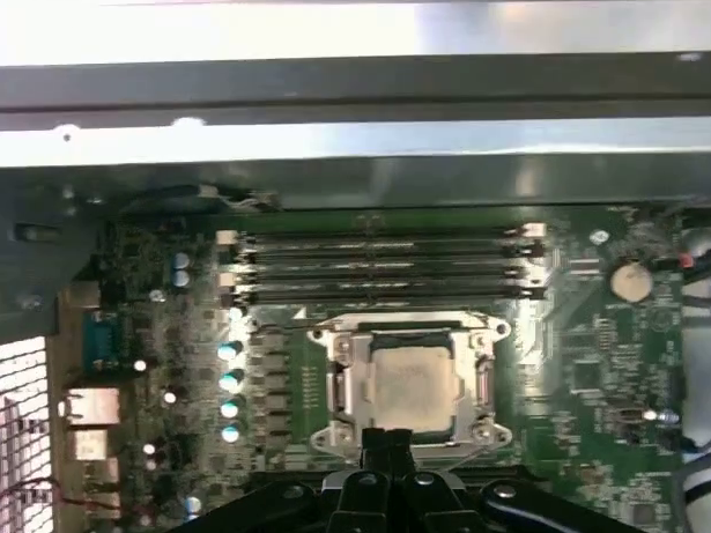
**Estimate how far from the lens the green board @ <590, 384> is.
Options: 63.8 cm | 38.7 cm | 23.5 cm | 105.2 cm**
23.5 cm

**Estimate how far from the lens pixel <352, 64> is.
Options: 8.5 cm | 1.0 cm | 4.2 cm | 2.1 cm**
8.5 cm

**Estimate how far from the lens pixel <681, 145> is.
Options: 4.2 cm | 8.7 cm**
8.7 cm

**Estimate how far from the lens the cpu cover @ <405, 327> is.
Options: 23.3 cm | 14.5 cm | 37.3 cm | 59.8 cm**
23.3 cm

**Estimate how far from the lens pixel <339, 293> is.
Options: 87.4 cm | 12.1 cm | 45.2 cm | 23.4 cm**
23.4 cm

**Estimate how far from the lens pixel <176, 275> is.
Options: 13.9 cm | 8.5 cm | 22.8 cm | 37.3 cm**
22.8 cm

